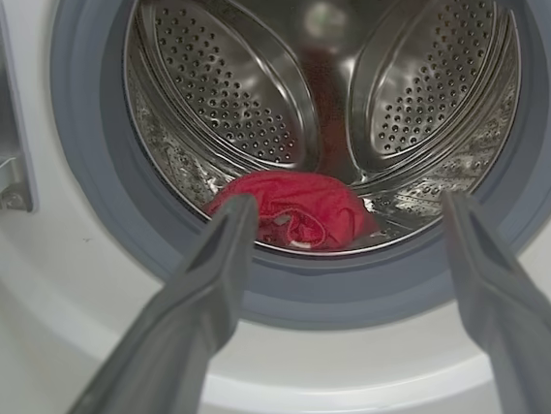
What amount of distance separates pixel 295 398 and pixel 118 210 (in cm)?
22.0

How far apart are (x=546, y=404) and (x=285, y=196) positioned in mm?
438

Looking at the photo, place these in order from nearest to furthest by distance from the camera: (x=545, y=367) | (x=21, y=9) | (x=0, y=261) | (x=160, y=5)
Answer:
(x=545, y=367), (x=21, y=9), (x=0, y=261), (x=160, y=5)

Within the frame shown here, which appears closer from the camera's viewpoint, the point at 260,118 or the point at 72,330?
the point at 72,330

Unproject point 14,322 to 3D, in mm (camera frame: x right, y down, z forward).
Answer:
(-189, 84, 387)

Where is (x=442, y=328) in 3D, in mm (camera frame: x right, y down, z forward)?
(137, 102, 385)

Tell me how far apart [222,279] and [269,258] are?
0.356 metres

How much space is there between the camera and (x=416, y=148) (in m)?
0.723

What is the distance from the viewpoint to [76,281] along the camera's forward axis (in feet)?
1.275

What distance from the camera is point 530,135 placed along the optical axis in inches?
12.30

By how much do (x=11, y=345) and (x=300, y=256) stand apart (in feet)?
0.779

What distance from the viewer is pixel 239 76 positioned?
700mm

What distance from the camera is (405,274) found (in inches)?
15.29

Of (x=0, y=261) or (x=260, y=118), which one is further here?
(x=260, y=118)

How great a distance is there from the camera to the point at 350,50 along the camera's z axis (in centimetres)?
65.3

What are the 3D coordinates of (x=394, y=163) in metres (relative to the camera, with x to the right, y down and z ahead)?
(0.188, -0.068, 0.739)

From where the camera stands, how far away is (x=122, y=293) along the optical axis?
15.42 inches

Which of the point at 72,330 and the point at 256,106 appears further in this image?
the point at 256,106

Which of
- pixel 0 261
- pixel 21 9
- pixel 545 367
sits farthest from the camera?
pixel 0 261

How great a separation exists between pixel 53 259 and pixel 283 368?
0.199m

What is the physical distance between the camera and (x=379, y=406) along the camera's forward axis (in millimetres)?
412

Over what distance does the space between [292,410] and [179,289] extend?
0.373 m

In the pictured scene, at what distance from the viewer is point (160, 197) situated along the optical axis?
411 mm
